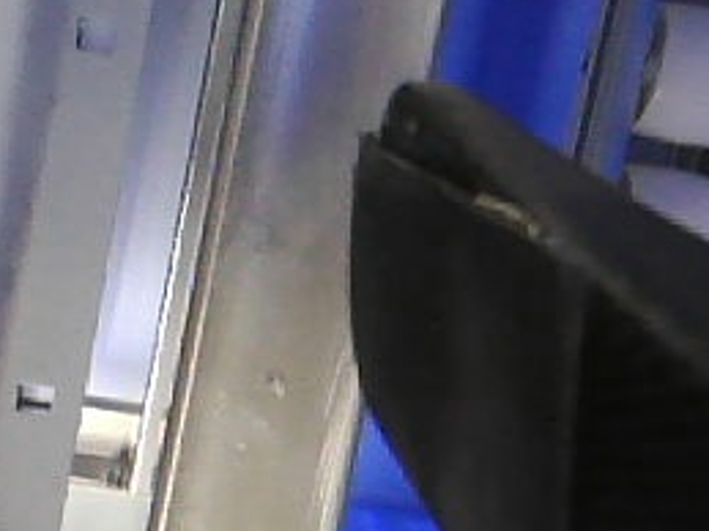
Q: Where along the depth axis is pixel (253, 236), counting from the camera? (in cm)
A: Estimated at 23.9 centimetres.
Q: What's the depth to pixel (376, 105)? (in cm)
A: 23.7 centimetres.
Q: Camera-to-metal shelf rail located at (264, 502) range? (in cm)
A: The metal shelf rail located at (264, 502) sits about 24.8 centimetres away.
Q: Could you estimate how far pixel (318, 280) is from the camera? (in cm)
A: I'd estimate 24.2 centimetres.
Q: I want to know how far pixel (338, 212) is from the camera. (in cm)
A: Pixel (338, 212) sits about 24.0 centimetres away.
